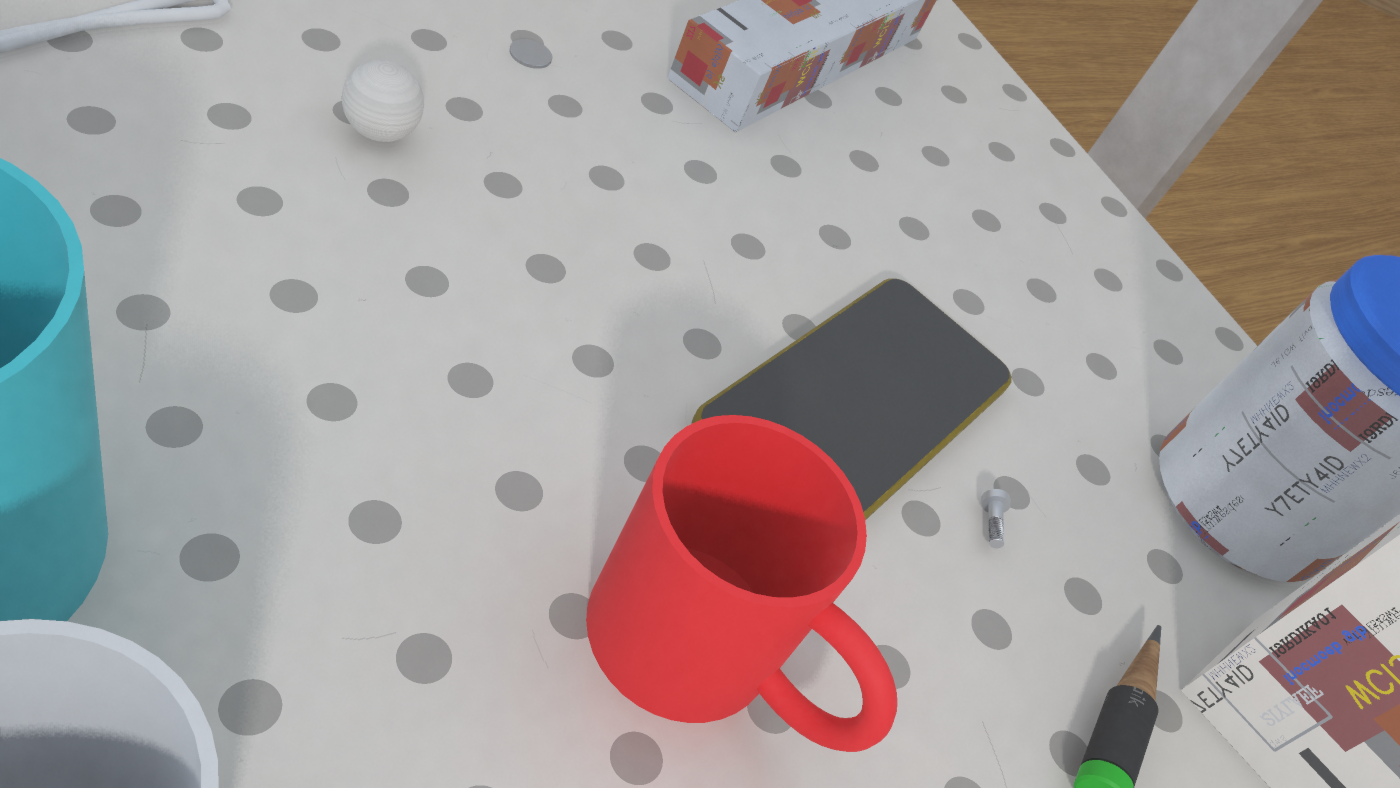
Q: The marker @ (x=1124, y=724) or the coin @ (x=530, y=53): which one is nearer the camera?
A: The marker
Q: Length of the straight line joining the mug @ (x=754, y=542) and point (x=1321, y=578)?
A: 8 inches
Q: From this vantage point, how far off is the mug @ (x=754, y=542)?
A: 15 inches
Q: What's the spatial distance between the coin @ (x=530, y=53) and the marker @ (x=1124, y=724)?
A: 16 inches
